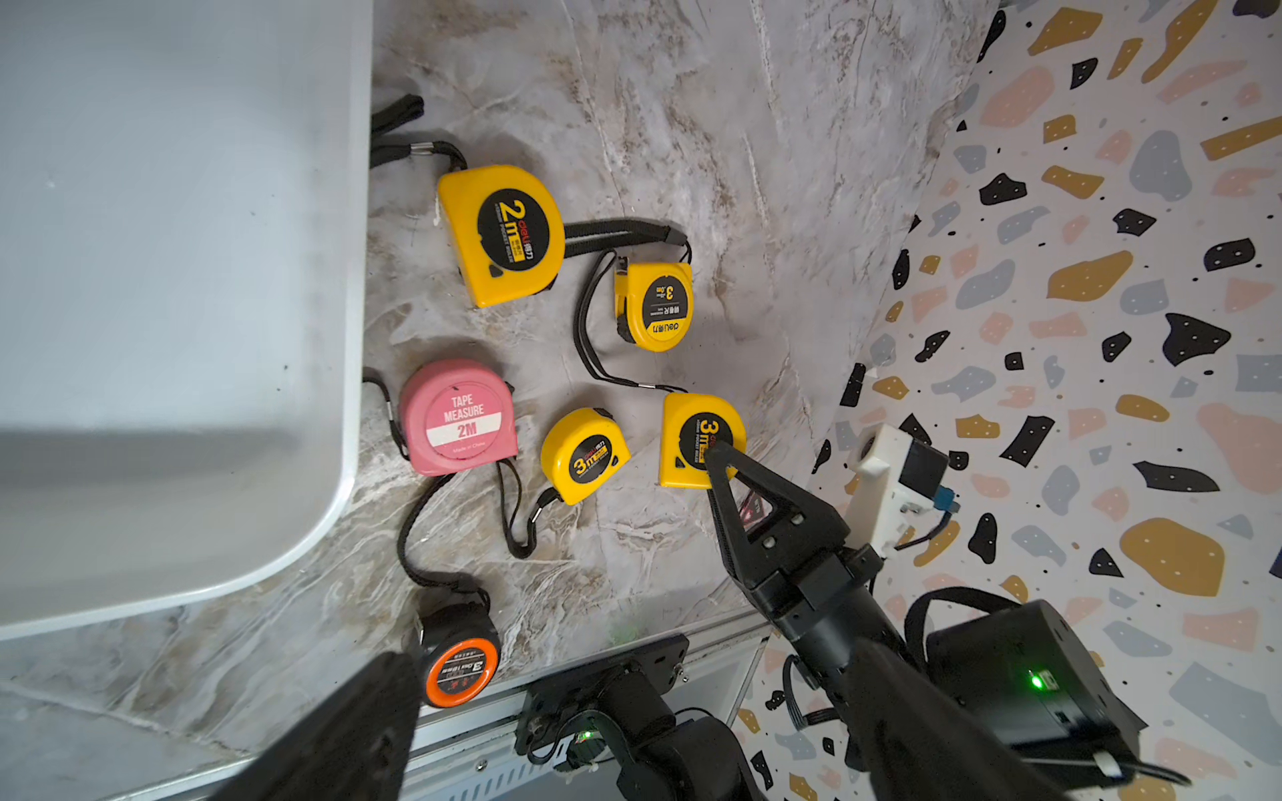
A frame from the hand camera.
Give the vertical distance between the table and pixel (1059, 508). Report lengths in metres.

Its height is 0.211 m.

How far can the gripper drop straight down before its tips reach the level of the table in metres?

I'd estimate 0.201 m.

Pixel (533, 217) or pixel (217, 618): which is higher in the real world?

It's pixel (533, 217).

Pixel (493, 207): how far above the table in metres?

It's 0.024 m up.

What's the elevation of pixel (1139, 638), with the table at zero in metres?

It's 0.300 m up.

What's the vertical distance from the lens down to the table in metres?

The camera is at 0.251 m.

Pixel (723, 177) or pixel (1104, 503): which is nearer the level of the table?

Pixel (723, 177) is lower.

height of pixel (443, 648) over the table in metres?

It's 0.034 m up.

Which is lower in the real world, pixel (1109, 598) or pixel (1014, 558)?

Pixel (1014, 558) is lower.

